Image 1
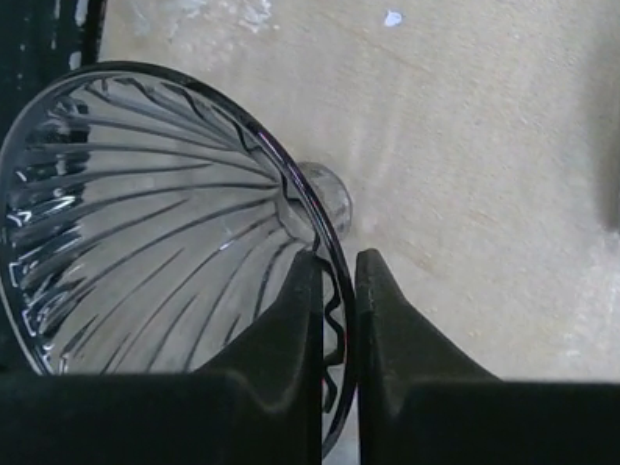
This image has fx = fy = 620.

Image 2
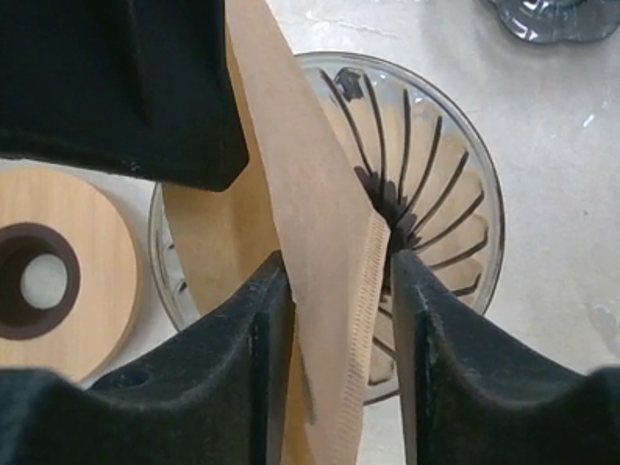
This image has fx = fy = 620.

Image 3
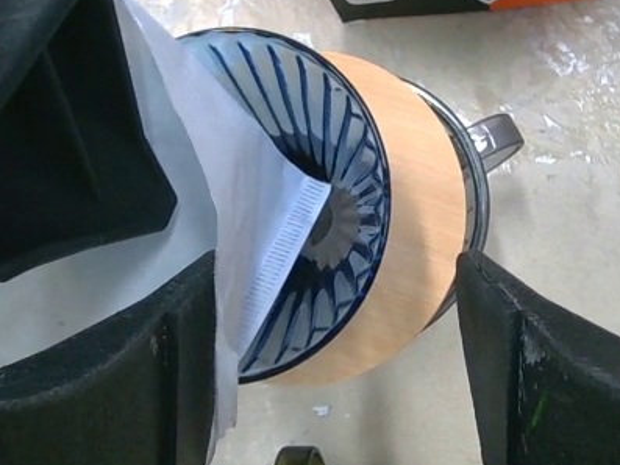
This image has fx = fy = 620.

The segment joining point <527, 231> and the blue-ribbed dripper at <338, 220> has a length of 13 cm.
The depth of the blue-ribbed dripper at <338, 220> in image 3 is 20 cm.
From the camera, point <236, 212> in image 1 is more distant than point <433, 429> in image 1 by 15 cm.
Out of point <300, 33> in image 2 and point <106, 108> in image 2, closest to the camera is point <106, 108> in image 2.
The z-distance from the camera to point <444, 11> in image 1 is 19 cm.
